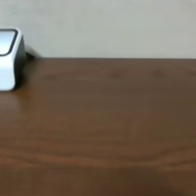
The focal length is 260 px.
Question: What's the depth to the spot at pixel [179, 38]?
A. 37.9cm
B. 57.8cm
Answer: B.

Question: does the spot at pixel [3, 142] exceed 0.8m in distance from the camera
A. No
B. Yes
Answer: A.

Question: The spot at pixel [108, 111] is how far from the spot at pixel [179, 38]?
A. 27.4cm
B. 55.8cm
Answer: A.

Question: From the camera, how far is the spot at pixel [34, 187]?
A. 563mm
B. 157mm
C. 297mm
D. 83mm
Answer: C.

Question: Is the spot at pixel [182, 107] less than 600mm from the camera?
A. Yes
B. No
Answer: A.

